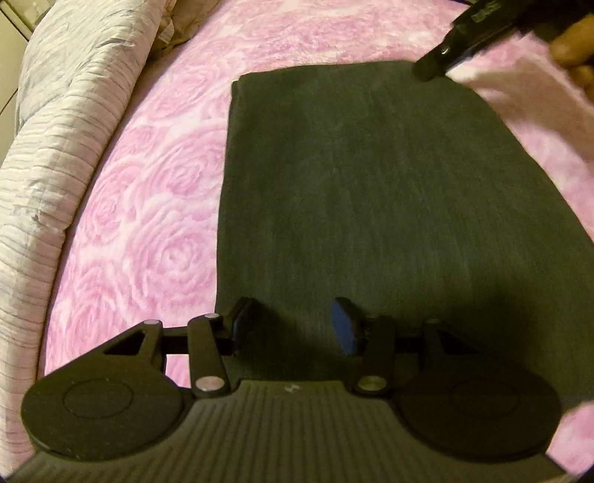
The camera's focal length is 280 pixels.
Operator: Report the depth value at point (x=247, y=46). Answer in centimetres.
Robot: 35.1
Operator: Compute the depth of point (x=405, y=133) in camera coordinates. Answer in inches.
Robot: 7.1
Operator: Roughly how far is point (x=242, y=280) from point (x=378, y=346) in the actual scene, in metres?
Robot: 0.119
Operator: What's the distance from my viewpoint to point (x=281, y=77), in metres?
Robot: 0.239
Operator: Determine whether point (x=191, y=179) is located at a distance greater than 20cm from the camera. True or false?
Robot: true
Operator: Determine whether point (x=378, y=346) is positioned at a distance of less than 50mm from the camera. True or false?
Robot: false
